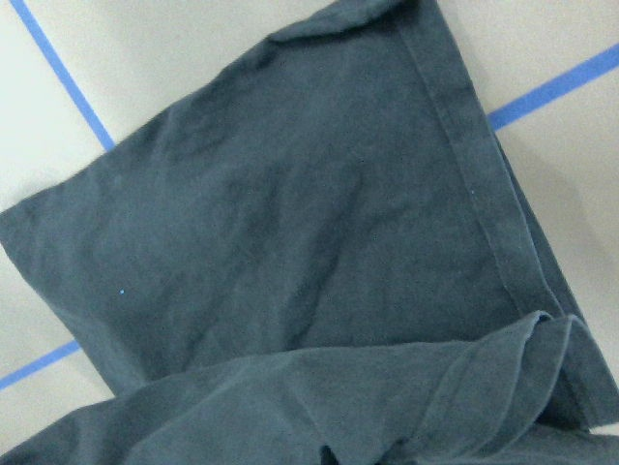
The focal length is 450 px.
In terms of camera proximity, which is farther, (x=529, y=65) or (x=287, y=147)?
(x=287, y=147)

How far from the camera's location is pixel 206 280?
31.0 cm

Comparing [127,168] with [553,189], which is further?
[127,168]

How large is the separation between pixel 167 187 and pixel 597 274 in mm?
263

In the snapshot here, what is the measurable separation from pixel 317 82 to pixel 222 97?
58 millimetres

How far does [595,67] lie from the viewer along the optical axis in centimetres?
21.5

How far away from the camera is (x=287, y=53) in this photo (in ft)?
0.816

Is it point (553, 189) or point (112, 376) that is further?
point (112, 376)

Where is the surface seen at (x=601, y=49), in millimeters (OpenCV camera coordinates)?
(139, -87, 213)

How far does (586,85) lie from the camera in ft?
0.718

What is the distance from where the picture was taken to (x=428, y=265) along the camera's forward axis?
0.861ft

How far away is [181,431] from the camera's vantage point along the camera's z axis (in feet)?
0.845

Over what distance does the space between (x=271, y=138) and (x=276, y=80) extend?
0.107 ft

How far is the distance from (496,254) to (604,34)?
4.66 inches

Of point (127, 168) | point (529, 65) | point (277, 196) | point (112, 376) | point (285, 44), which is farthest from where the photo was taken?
point (112, 376)

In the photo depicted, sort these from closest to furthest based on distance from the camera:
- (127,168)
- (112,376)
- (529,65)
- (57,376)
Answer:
(529,65) → (127,168) → (112,376) → (57,376)

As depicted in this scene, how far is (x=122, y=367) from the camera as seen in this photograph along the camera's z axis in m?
0.358

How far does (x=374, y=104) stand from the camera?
0.807ft

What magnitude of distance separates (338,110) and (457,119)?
6.4 cm

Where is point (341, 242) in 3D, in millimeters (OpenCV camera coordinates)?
(19, 7, 273)

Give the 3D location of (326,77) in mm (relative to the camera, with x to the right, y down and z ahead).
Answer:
(9, -86, 250)

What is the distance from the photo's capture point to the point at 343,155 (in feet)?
0.840

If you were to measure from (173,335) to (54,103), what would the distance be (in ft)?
0.613
